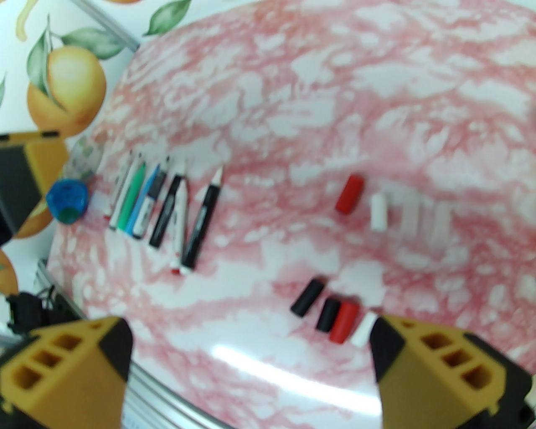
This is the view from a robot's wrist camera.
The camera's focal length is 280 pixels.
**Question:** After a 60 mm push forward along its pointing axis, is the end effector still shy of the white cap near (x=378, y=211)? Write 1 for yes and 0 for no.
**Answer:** 1

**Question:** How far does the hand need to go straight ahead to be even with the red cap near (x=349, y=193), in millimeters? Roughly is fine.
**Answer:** 169

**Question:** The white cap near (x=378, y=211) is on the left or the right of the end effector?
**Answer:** right

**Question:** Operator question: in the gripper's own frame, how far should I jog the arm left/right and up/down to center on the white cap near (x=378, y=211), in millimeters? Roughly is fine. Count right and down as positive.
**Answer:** 111, 29

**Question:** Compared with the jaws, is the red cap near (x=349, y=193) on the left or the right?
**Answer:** right

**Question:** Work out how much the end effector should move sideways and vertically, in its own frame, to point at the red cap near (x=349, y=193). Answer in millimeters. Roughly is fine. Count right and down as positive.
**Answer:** 89, 23

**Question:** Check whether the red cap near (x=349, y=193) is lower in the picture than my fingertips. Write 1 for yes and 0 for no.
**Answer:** 0

